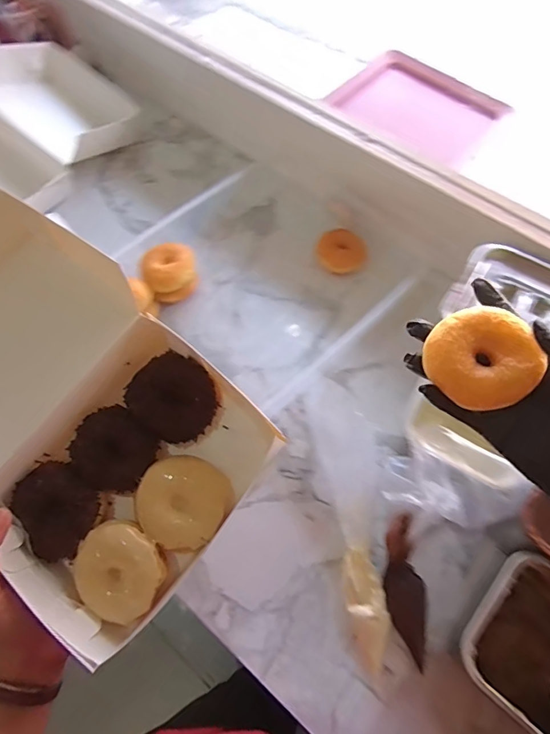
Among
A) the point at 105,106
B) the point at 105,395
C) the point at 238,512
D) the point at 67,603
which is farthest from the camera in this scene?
the point at 105,106

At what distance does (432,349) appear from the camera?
1.006ft

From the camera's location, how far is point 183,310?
1.988ft

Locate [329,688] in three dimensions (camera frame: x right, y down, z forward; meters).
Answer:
(0.051, 0.301, 0.424)

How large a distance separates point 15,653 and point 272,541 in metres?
0.25

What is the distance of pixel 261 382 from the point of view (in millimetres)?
553

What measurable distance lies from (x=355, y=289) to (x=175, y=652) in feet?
4.09

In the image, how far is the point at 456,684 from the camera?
16.48 inches

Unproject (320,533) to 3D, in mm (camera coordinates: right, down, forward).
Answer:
(49, 177, 482)

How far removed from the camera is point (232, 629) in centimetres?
44.4

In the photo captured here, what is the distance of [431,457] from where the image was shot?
411 mm

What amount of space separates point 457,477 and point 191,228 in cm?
46.0

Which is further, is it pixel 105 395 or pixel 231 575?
pixel 231 575

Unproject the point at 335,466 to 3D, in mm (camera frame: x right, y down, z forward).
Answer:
(66, 108, 492)

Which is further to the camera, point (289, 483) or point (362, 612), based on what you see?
point (289, 483)

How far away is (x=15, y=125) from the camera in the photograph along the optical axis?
28.11 inches

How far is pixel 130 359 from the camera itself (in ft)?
1.24

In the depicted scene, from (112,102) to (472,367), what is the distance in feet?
2.64

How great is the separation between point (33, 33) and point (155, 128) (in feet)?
0.94

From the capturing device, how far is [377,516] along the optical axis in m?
0.47

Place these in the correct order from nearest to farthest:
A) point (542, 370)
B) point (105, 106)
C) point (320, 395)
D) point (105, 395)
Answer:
point (542, 370) < point (105, 395) < point (320, 395) < point (105, 106)

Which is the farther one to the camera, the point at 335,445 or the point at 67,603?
the point at 335,445

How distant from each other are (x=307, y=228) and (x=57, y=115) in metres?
0.48
